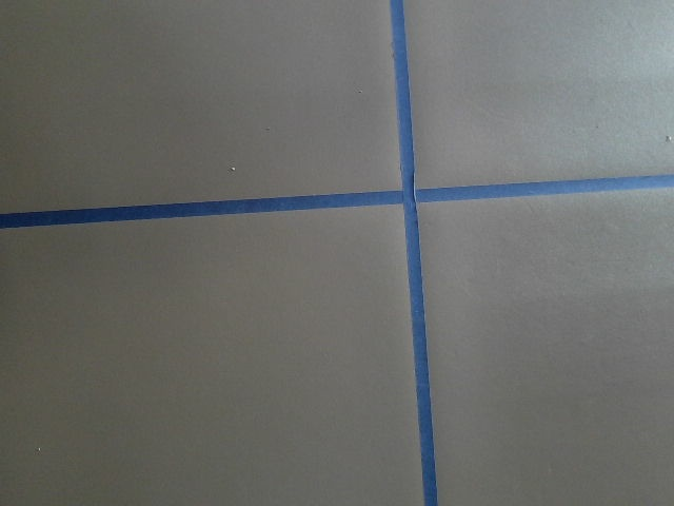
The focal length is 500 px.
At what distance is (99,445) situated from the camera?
36.0 centimetres

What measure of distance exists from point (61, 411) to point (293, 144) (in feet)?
0.845

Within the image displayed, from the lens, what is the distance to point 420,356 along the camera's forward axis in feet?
1.218

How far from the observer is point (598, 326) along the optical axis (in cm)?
37.7

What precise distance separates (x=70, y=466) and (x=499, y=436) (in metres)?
0.317

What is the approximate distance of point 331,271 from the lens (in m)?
0.369

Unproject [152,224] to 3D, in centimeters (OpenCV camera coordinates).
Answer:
(-13.5, -2.8, 36.3)

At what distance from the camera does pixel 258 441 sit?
365mm

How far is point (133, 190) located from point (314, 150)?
0.136 meters

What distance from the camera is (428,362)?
0.371 metres

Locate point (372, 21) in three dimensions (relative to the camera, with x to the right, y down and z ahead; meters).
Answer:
(0.027, -0.180, 0.371)

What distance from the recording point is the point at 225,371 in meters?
0.365

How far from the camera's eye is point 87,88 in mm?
362

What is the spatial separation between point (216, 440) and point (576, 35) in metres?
0.408

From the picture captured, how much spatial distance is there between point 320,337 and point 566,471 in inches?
8.35

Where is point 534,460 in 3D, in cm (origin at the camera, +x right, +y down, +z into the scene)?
(14.9, 14.9, 37.4)

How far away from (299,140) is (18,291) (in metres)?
0.232

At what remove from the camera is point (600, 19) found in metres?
0.380
